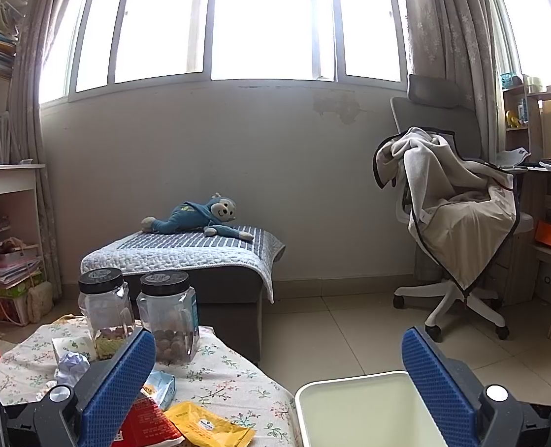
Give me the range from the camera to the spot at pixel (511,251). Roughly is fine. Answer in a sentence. The distance from the camera to the spot at pixel (511,251) comes out to 1.2 meters.
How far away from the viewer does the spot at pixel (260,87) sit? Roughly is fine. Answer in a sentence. The spot at pixel (260,87) is at a depth of 1.3 meters.
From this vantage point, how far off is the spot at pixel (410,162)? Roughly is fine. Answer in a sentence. In camera coordinates, the spot at pixel (410,162) has a depth of 1.0 meters.
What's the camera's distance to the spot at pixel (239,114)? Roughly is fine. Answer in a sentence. Relative to the camera, the spot at pixel (239,114) sits at a depth of 1.3 meters.
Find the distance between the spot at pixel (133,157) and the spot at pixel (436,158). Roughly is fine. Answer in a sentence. The spot at pixel (133,157) and the spot at pixel (436,158) are 1.3 meters apart.
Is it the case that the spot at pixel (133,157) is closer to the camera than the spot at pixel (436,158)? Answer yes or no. No
